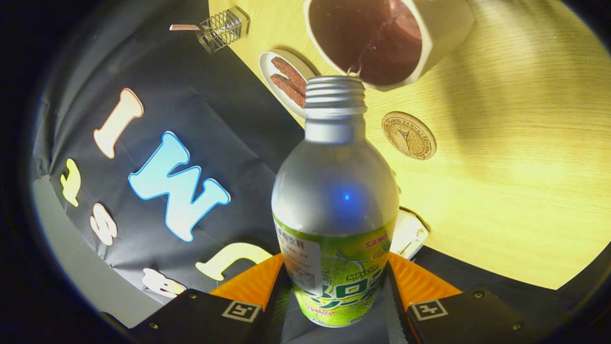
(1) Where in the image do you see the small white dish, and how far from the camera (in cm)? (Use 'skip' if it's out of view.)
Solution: (267, 66), 42.3cm
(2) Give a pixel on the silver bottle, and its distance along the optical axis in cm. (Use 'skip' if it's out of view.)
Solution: (334, 189), 8.2cm
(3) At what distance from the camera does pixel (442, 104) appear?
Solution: 19.8cm
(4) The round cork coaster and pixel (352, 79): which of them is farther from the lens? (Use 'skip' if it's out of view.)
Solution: the round cork coaster
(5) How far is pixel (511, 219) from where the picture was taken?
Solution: 21.5cm
